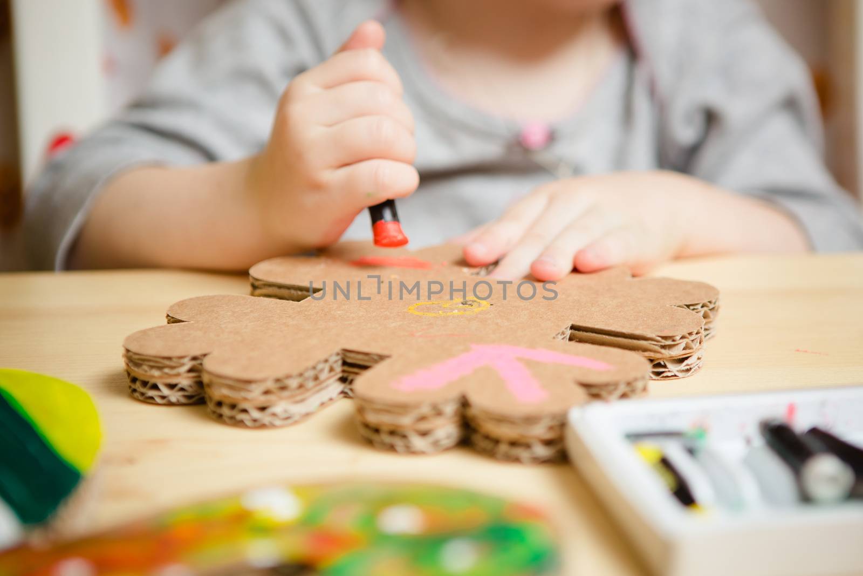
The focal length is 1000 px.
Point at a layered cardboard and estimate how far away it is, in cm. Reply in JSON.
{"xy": [421, 347], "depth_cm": 39.8}
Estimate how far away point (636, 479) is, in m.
0.316
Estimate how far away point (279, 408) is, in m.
0.373
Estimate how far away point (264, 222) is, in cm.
57.9
